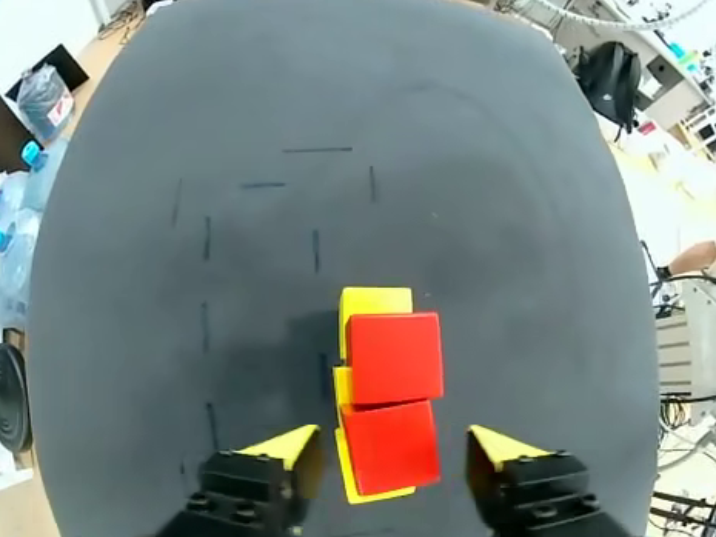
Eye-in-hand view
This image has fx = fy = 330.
Give the depth of pixel (217, 346) relative to the camera. In centimeters, please.
approximately 20.8 cm
More than 24 cm between the camera and pixel (550, 63)? (yes/no)
yes
So how far away from us is pixel (168, 490) in this picture, in centimeters?
approximately 16.9 cm
Which is at less depth: pixel (213, 436) or pixel (247, 66)?
pixel (213, 436)
Distance of pixel (387, 57) from the lens, in centimeters?
approximately 31.3 cm
